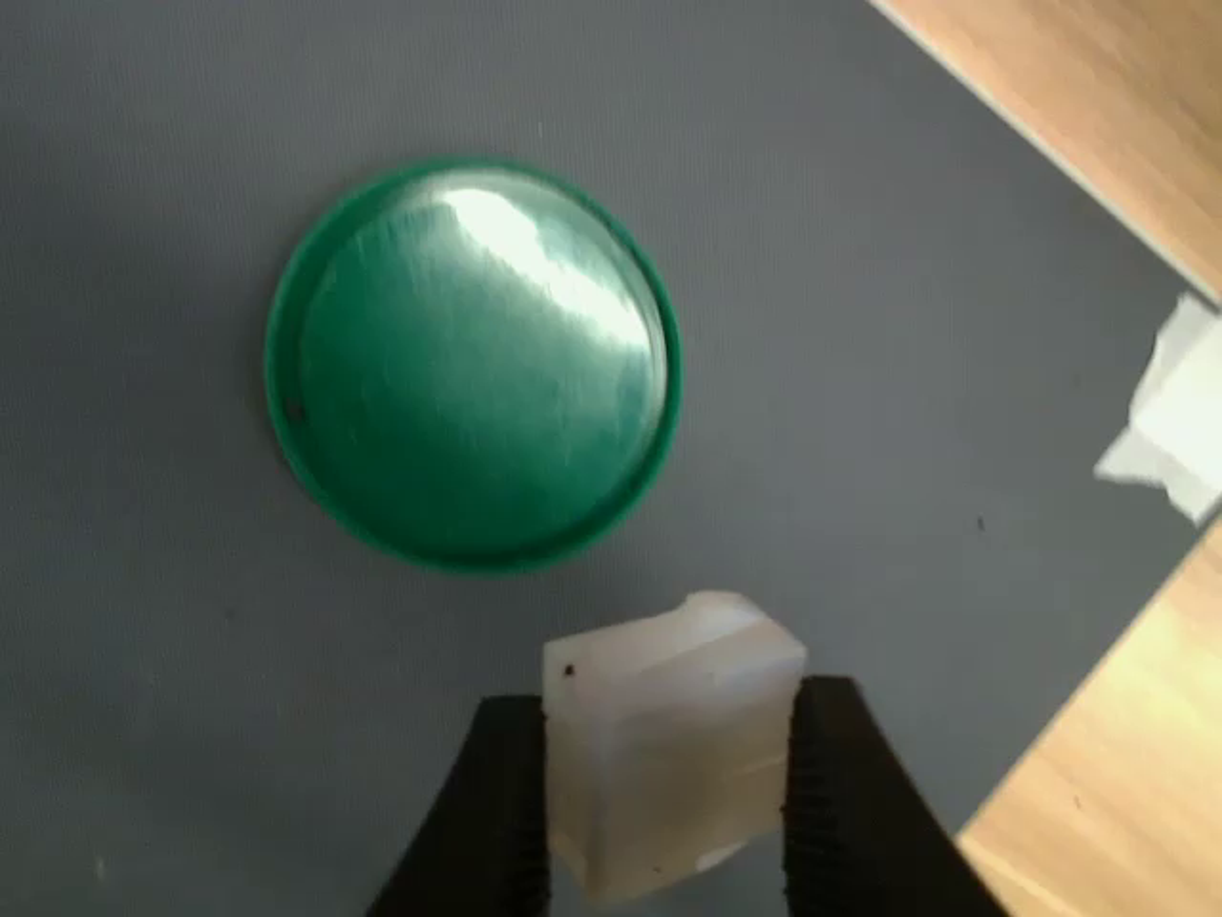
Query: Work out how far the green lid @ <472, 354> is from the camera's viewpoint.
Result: Roughly 10 in
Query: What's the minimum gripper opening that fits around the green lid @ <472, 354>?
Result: Roughly 3 in
